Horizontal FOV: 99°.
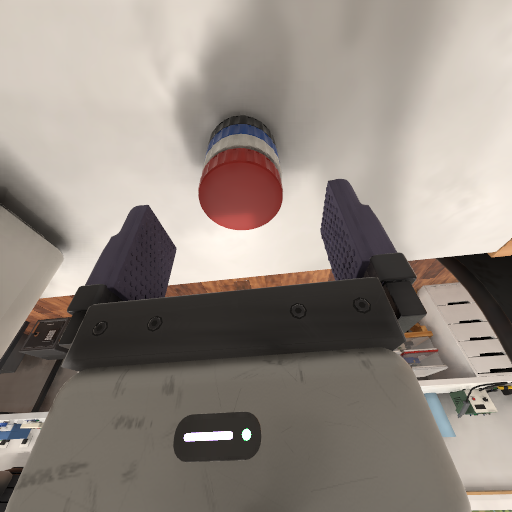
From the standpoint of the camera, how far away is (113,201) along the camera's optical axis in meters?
0.208

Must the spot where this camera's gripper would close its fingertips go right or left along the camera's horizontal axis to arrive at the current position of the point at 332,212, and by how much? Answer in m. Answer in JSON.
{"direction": "right", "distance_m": 0.046}

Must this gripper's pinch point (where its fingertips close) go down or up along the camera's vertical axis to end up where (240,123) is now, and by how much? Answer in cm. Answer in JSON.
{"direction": "up", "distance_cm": 6.7}

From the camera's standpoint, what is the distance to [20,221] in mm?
200

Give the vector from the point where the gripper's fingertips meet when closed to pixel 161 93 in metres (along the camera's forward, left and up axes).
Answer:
(0.014, 0.053, 0.085)

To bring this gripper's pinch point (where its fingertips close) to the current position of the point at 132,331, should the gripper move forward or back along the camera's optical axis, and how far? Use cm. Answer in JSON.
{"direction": "back", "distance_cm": 6.4}

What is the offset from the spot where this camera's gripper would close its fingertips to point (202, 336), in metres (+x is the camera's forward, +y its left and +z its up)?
(-0.067, 0.007, -0.045)

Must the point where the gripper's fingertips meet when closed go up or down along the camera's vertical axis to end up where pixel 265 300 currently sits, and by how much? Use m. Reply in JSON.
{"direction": "down", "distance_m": 0.035}

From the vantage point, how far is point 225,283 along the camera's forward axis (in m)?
1.736

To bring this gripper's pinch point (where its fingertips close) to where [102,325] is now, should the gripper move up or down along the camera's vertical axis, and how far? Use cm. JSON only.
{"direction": "down", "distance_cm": 4.3}

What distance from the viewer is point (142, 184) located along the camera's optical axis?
195 mm

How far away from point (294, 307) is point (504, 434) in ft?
9.267

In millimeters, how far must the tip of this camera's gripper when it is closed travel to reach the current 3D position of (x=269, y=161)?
40

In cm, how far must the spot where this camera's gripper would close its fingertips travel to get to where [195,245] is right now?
14.7

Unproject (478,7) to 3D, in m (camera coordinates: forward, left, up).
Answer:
(0.118, -0.120, 0.134)

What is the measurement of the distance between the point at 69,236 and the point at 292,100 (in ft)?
0.864

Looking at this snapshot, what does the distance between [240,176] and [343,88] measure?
9.5 centimetres

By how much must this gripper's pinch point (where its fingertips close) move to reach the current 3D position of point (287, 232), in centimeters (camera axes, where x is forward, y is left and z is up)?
(12.0, -4.4, 0.5)

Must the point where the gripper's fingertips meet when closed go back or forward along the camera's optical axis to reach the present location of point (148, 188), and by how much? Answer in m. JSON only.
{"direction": "forward", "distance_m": 0.069}

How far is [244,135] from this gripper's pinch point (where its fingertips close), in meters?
0.052
